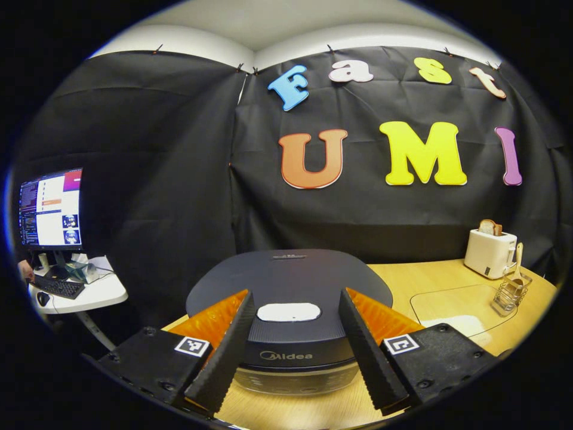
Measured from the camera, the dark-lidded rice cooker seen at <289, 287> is 17.9 cm away.
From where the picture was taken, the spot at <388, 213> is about 62.7 cm away.
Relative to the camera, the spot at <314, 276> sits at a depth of 20.1 cm.
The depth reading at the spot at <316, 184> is 74.4 cm.
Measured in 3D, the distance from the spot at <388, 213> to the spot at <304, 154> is 44.1 cm.
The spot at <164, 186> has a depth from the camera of 69.1 cm.
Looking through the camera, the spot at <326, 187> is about 72.7 cm away.
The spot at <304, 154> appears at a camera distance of 77.2 cm.
